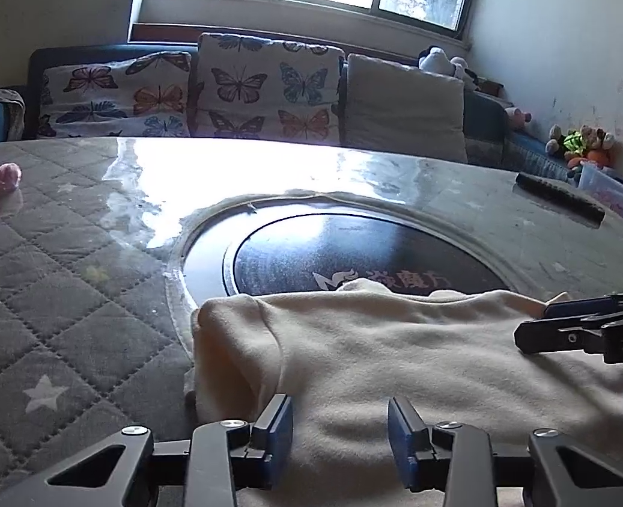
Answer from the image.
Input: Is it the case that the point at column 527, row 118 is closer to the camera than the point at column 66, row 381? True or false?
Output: false
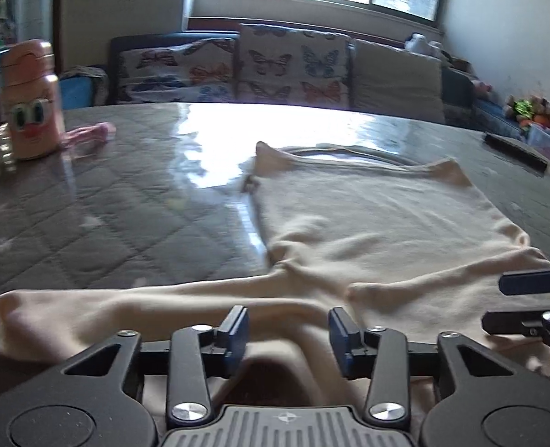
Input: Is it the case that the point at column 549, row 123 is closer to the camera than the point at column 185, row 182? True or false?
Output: false
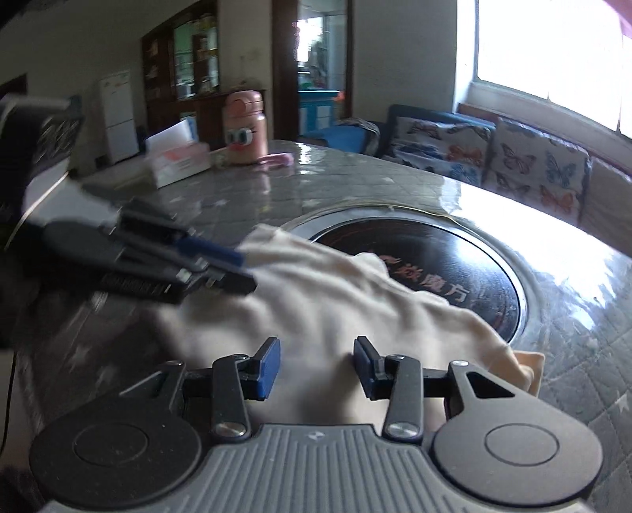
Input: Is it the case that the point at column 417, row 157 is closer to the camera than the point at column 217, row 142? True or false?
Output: true
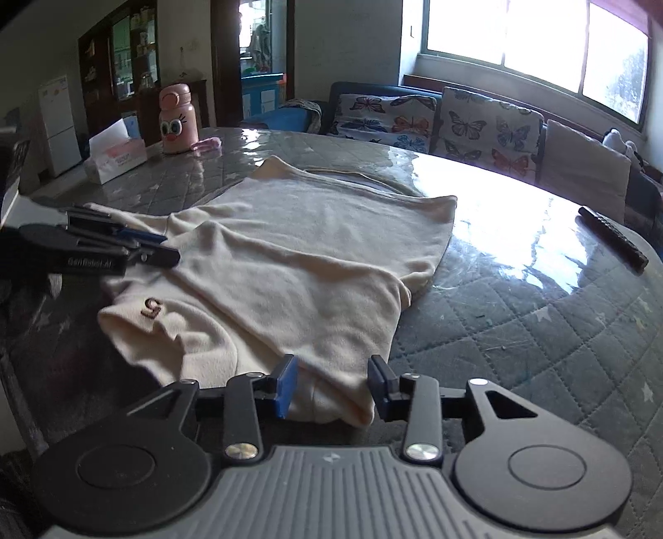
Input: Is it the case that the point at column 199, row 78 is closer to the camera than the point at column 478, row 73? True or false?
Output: false
